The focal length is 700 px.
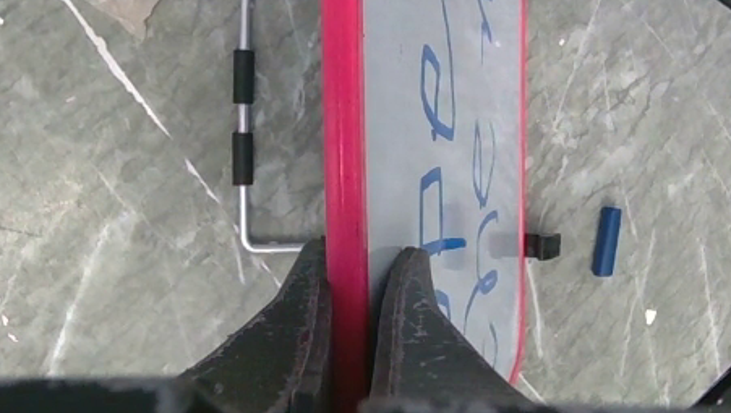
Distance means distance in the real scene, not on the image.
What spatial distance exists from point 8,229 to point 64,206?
0.025 metres

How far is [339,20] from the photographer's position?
0.117 metres

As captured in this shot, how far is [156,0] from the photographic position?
33.1 cm

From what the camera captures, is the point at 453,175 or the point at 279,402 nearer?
the point at 279,402

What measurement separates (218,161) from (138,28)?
7.2 centimetres

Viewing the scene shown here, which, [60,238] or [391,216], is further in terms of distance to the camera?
[60,238]

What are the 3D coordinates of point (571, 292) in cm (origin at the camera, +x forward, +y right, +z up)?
(41.6, 12.4, -5.1)

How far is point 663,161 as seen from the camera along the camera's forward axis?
0.427 m

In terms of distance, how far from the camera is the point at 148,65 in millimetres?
333

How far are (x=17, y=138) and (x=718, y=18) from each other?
16.02 inches

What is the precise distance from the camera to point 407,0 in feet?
0.481

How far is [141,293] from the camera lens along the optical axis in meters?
0.344

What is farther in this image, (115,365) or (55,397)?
(115,365)

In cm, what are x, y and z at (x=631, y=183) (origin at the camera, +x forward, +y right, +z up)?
(42.2, 16.4, 1.4)

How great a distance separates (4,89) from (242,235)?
126mm

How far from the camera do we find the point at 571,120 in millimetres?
405

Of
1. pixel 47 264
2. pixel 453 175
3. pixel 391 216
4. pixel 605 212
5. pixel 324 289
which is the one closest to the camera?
pixel 324 289

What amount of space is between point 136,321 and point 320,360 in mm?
281

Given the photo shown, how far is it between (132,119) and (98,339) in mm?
106

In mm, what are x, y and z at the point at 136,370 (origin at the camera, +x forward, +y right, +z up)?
(347, -110, -79)

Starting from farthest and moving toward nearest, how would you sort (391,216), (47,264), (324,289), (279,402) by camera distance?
(47,264), (391,216), (324,289), (279,402)

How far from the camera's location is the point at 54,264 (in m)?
0.331

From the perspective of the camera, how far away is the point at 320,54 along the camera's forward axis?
35.6 centimetres
